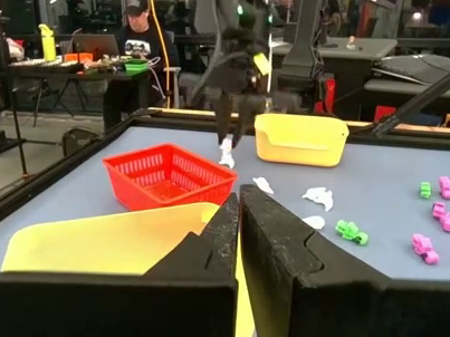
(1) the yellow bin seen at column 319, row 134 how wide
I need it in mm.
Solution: 142 millimeters.
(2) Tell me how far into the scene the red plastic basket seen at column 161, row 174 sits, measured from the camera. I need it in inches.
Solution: 21.3 inches.
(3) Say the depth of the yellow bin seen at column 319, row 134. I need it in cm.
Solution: 67.0 centimeters.
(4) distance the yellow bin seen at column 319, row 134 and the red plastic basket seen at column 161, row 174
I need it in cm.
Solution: 31.6 centimeters.
